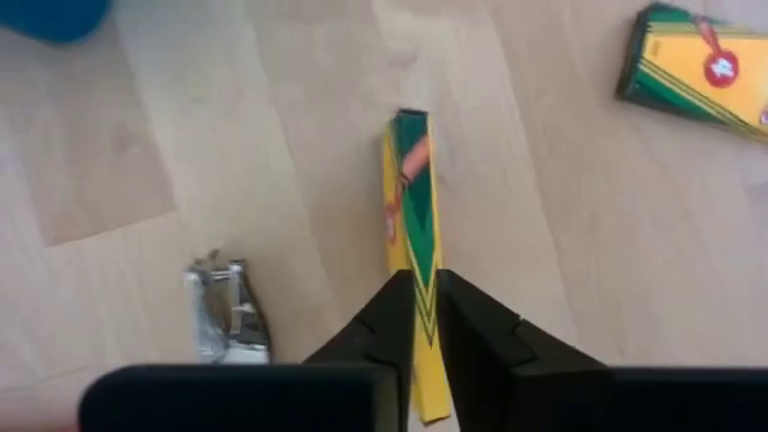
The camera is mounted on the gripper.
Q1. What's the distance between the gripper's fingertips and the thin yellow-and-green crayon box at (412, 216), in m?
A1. 0.020

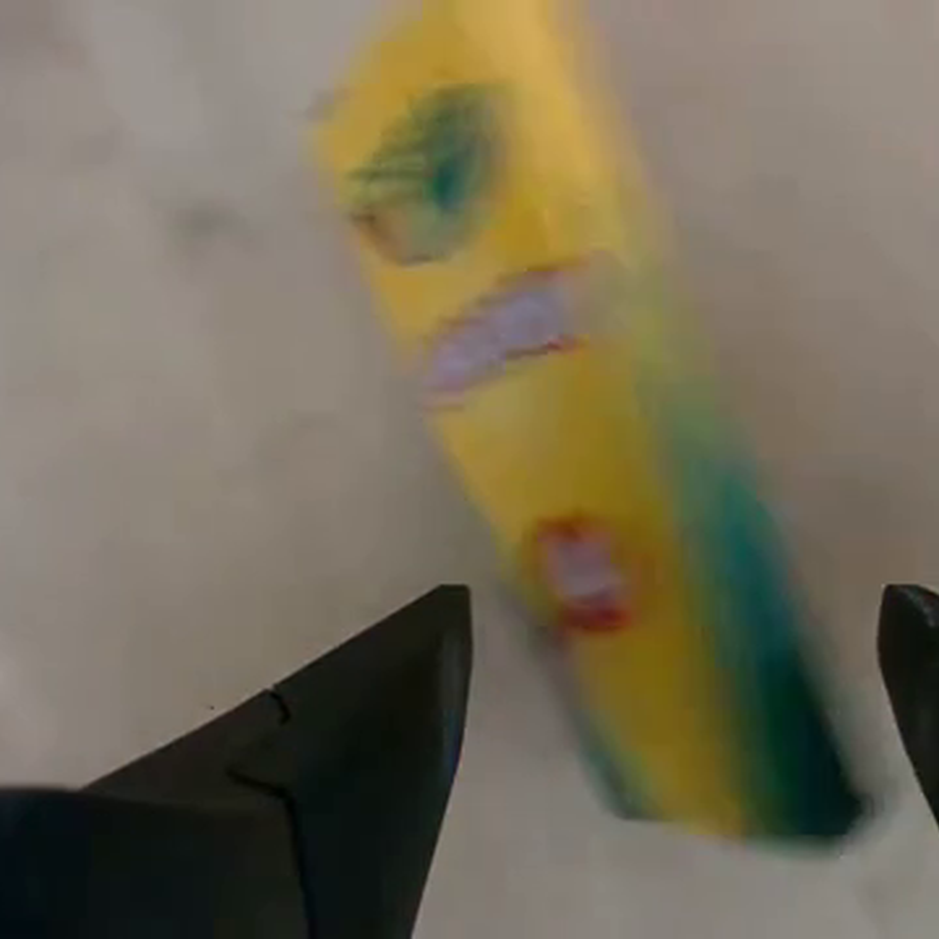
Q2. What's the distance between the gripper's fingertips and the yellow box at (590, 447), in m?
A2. 0.031

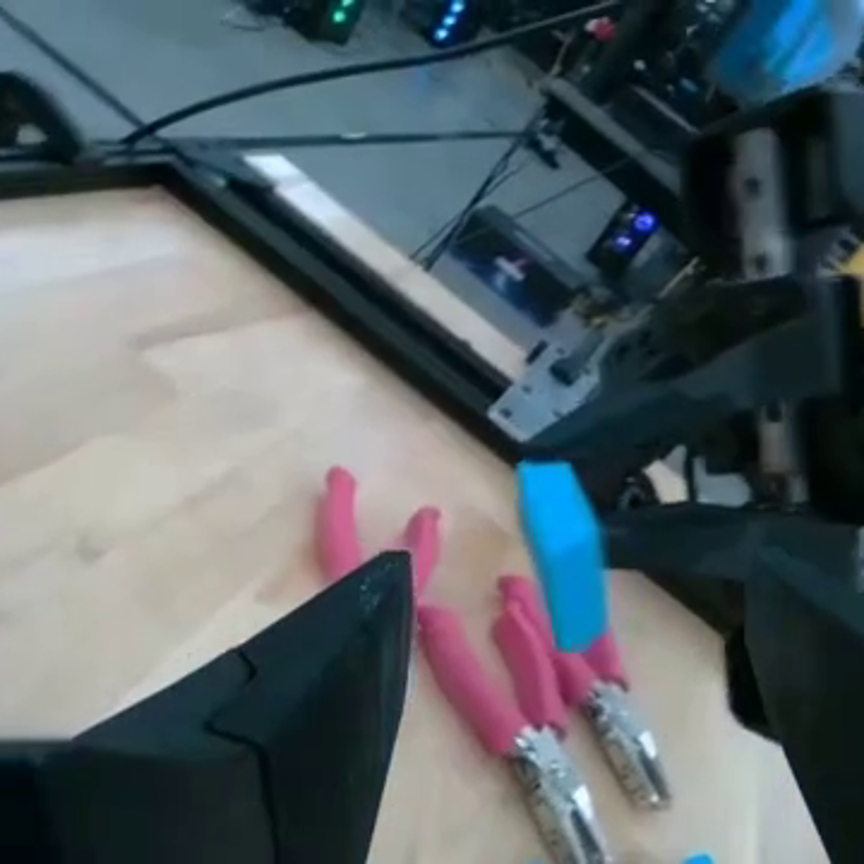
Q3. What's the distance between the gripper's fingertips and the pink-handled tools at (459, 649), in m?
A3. 0.259

